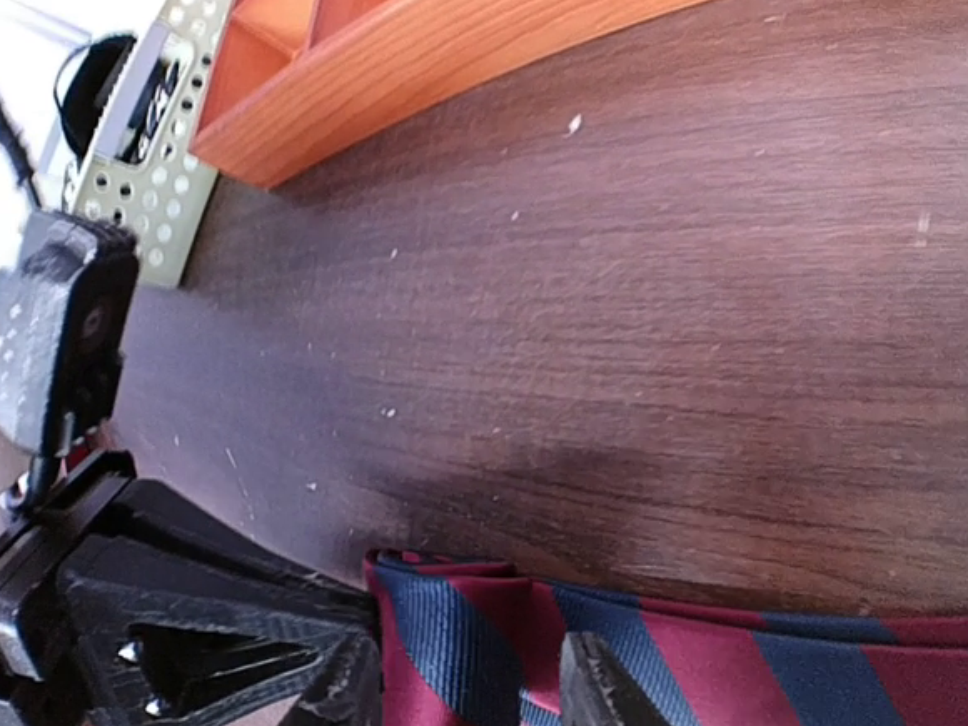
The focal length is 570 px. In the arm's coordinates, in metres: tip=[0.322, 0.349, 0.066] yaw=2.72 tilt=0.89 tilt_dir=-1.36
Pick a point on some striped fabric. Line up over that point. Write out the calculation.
Striped fabric: at (755, 686)
Spot straight below the gripper: (586, 613)
Error right in the image ≈ 0.044 m
Error up in the image ≈ -0.019 m
Image right, in the arm's axes = (cos(yaw), sin(yaw)) = (cos(2.72), sin(2.72)) = (-0.912, 0.409)
Image up, in the arm's axes = (-sin(yaw), cos(yaw)) = (-0.409, -0.912)
Move = error right * image right + error up * image up = 0.044 * (-0.912, 0.409) + (-0.019) * (-0.409, -0.912) = (-0.032, 0.035) m
New position = tip + move = (0.322, 0.349) + (-0.032, 0.035) = (0.290, 0.384) m
Distance to move = sqrt((-0.032)^2 + 0.035^2) = 0.047 m
Lined up before moving (within 0.02 m)? 0.047 >= 0.02, so no
